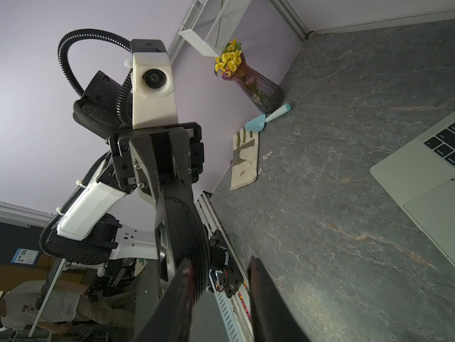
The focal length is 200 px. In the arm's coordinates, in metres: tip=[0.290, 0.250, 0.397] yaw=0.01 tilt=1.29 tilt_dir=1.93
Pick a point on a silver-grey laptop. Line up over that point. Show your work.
Silver-grey laptop: pixel (442, 176)
Spot straight below the gripper: (424, 311)
Gap right in the picture ≈ 0.104 m
Gap up in the picture ≈ 0.161 m
Picture right, in the arm's axes = (cos(yaw), sin(yaw)) = (cos(0.01), sin(0.01)) = (1.000, 0.010)
Picture up, in the arm's axes = (-sin(yaw), cos(yaw)) = (-0.010, 1.000)
Move = gap right * picture right + gap up * picture up = 0.104 * (1.000, 0.010) + 0.161 * (-0.010, 1.000) = (0.102, 0.162) m
New position = tip + move = (0.290, 0.250) + (0.102, 0.162) = (0.392, 0.412) m
Distance to move = sqrt(0.102^2 + 0.162^2) = 0.191 m
Lined up before the move (within 0.02 m)? 0.191 >= 0.02, so no
